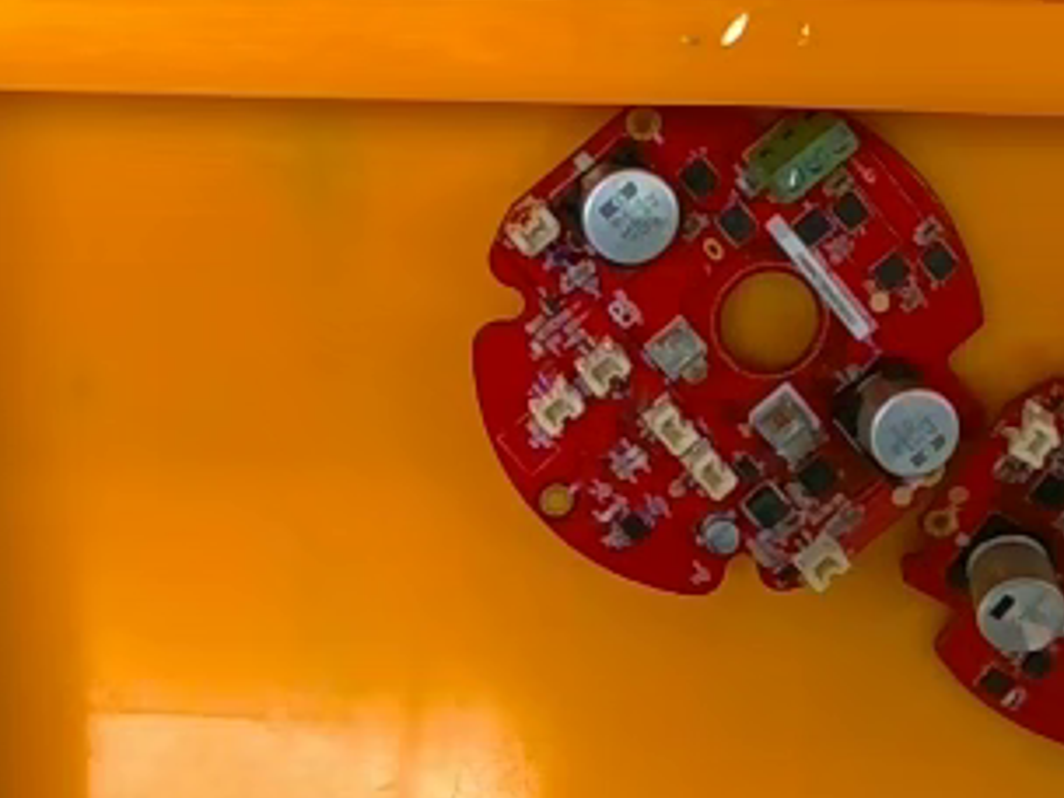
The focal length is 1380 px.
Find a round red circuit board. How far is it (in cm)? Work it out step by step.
Location: (579, 400)
Opposite edges: (478, 336), (946, 367)
Size in pixels = √((946 − 478)² + (367 − 336)²) = 469 px
Physical size ≈ 8.5 cm
Distance = focal length × physical size / size in pixels = 1380 × 8.5 / 469 = 25.0 cm
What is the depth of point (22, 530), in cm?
26.4
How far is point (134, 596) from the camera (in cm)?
26.8
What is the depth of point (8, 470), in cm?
26.1
